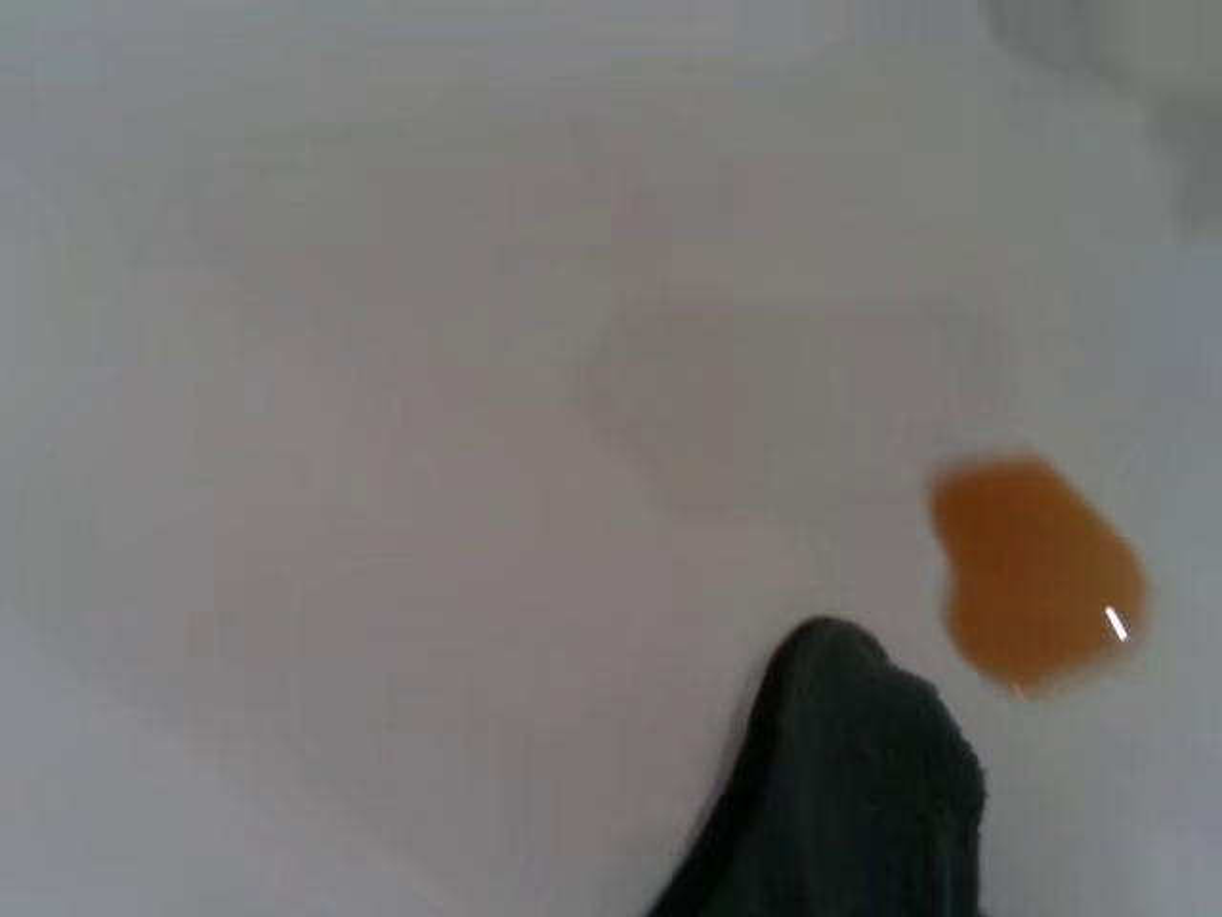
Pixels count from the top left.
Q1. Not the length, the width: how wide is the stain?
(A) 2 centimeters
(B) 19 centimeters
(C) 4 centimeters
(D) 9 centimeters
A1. (C)

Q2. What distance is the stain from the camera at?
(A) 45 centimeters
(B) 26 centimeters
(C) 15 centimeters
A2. (B)

